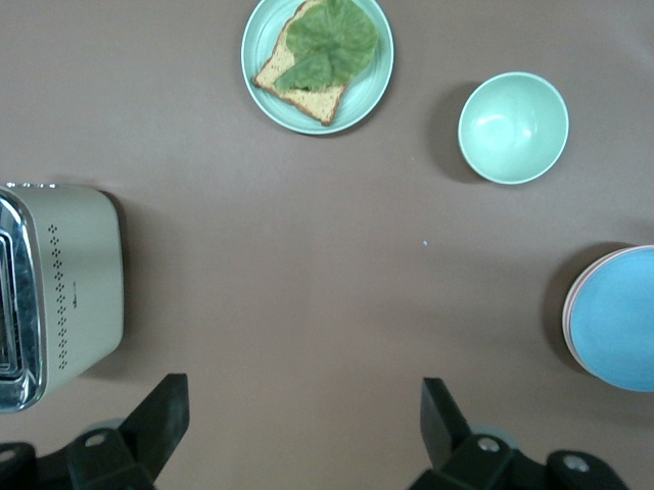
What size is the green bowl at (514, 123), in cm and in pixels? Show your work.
Physical size ≈ 13.6 cm
Opposite edges: (513, 72), (513, 184)
Apparent size = 184 − 72 = 112 px
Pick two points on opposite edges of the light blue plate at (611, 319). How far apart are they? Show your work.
Physical size ≈ 17.6 cm
Opposite edges: (612, 258), (612, 384)
Apparent size = 384 − 258 = 126 px
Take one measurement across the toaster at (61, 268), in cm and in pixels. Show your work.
Physical size ≈ 24.2 cm
Opposite edges: (61, 185), (61, 384)
Apparent size = 384 − 185 = 199 px
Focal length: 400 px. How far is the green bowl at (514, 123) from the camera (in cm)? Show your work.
Depth = focal length × physical size ÷ apparent size = 400 × 13.6 ÷ 112 = 48.6 cm
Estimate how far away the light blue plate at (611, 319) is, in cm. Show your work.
Depth = focal length × physical size ÷ apparent size = 400 × 17.6 ÷ 126 = 55.9 cm
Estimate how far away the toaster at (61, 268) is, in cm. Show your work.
Depth = focal length × physical size ÷ apparent size = 400 × 24.2 ÷ 199 = 48.6 cm
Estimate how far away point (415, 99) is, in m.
0.534
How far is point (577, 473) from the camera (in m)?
0.092
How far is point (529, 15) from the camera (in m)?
0.515
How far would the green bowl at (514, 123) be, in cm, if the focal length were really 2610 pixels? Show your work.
Depth = focal length × physical size ÷ apparent size = 2610 × 13.6 ÷ 112 = 316.9 cm
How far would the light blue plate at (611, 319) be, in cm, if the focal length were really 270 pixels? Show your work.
Depth = focal length × physical size ÷ apparent size = 270 × 17.6 ÷ 126 = 37.7 cm
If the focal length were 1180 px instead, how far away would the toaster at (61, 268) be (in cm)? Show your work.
Depth = focal length × physical size ÷ apparent size = 1180 × 24.2 ÷ 199 = 143.5 cm
